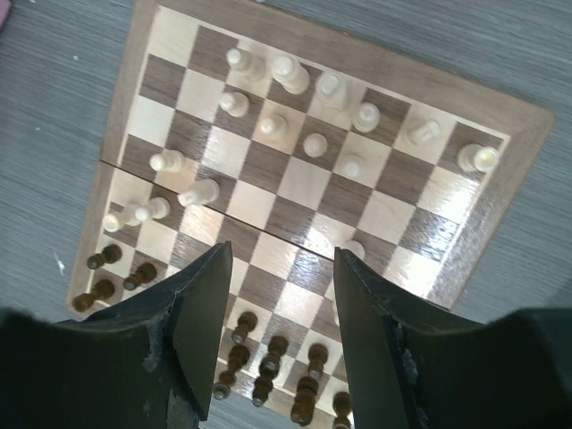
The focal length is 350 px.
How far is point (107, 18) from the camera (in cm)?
27.3
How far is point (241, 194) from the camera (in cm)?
25.4
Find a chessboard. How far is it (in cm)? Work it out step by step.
Location: (422, 207)
Endpoints: (103, 143), (466, 281)
Span in pixels = sqrt((466 - 103)**2 + (281 - 143)**2) = 388 px
Actual span ~ 28.4 cm
Distance from the camera = focal length * actual span / span in pixels = 350 * 28.4 / 388 = 25.6 cm
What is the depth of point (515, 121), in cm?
21.3
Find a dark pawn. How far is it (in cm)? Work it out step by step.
Location: (110, 255)
Endpoints: (87, 266), (120, 249)
Span in pixels = sqrt((120 - 87)**2 + (266 - 249)**2) = 37 px
Actual span ~ 2.8 cm
Distance from the camera = focal length * actual span / span in pixels = 350 * 2.8 / 37 = 26.5 cm
